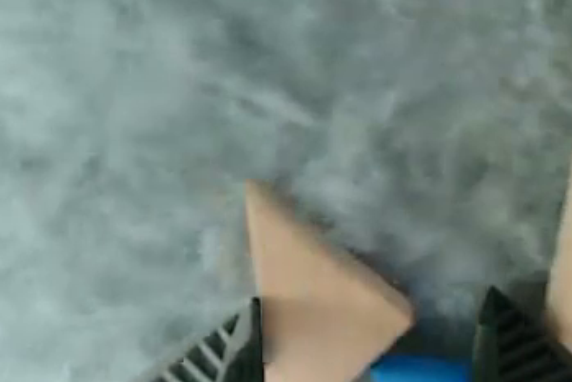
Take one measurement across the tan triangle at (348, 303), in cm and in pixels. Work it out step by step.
Actual size ≈ 2.3 cm
Edge pixels: (264, 313), (403, 298)
Apparent size = √((403 - 264)² + (313 - 298)²) = 140 px
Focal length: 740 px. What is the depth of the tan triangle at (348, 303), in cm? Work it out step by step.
Distance from the camera = focal length × actual size / apparent size = 740 × 2.3 / 140 = 12.2 cm
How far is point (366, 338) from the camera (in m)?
0.123
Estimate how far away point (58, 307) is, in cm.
13.0
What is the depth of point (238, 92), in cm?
11.8
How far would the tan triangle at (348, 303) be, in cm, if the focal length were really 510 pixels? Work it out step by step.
Distance from the camera = focal length × actual size / apparent size = 510 × 2.3 / 140 = 8.4 cm
